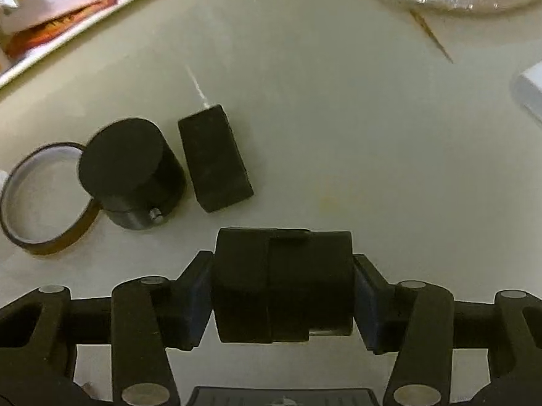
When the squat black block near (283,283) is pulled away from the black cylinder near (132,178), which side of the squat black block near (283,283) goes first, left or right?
Right.
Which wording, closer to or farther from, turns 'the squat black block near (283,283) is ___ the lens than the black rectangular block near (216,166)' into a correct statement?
Closer to.
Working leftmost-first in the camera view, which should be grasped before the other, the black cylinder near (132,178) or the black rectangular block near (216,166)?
The black cylinder.
